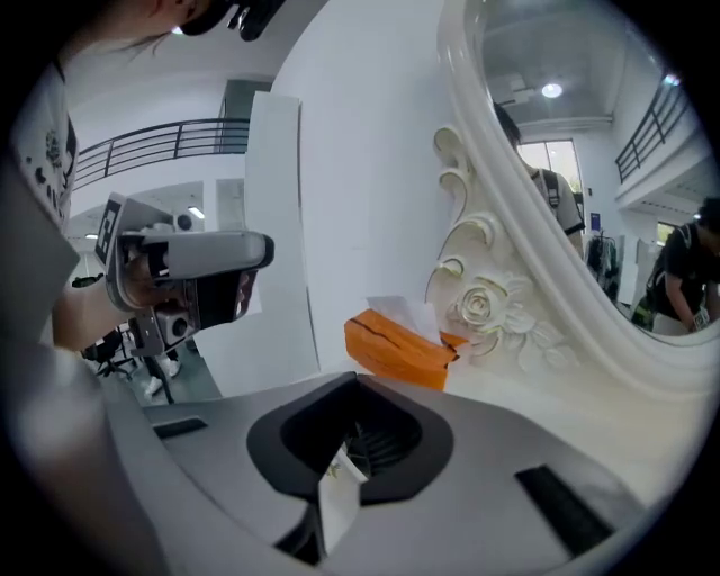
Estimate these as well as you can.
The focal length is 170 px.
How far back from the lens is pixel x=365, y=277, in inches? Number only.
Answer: 15.9
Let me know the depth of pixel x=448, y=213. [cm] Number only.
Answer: 20.9
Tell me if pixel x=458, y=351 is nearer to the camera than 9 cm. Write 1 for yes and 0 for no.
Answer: 0
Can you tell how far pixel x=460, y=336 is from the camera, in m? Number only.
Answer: 0.208
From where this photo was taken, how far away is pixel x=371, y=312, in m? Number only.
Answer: 0.234
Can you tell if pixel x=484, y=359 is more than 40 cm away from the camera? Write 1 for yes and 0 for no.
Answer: 0
